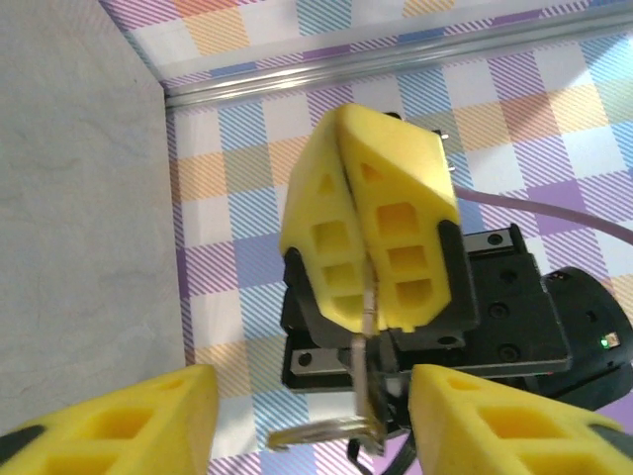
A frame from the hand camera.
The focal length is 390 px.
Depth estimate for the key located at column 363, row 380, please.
128 millimeters.

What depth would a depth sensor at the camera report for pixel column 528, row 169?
685 millimeters.

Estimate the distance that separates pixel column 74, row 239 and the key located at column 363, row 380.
342 millimeters.

